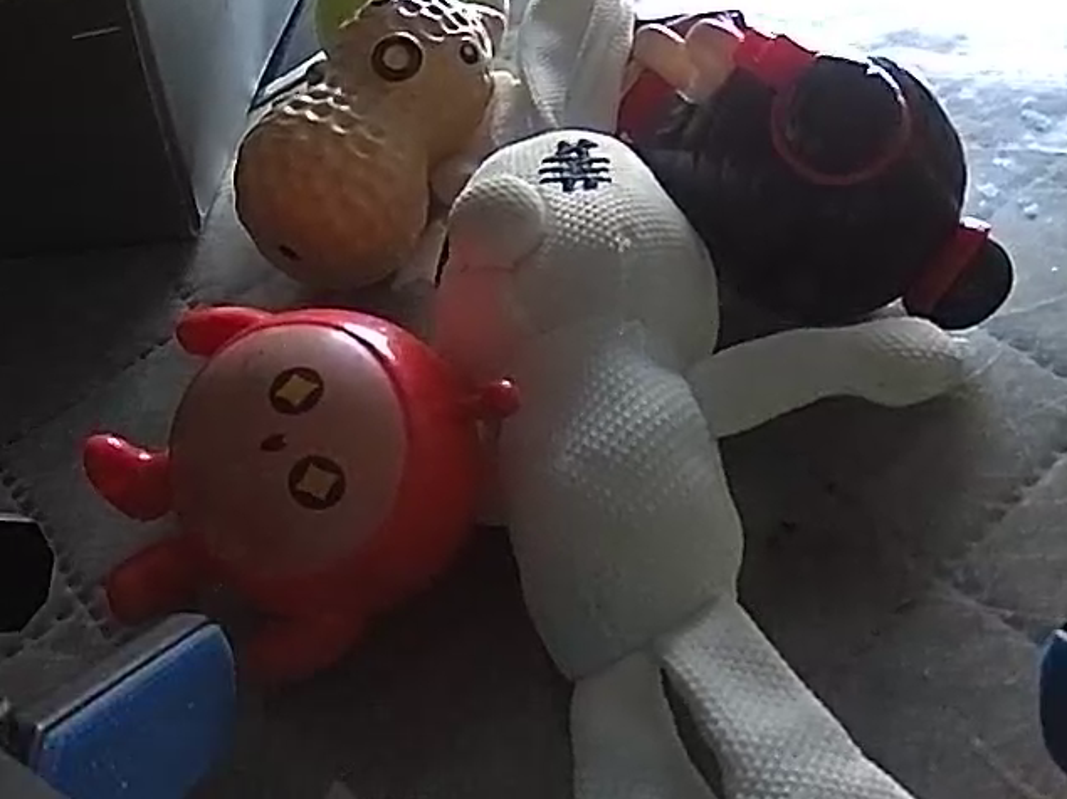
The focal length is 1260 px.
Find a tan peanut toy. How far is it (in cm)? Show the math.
Position in the image: (343, 153)
Opposite edges: (294, 89), (435, 168)
Size in pixels = sqrt((435 - 294)**2 + (168 - 89)**2) = 162 px
True size ~ 3.3 cm
Distance from the camera = focal length * true size / size in pixels = 1260 * 3.3 / 162 = 25.7 cm
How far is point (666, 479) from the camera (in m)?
0.178
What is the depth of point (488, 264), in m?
0.200
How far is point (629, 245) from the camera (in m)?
0.200
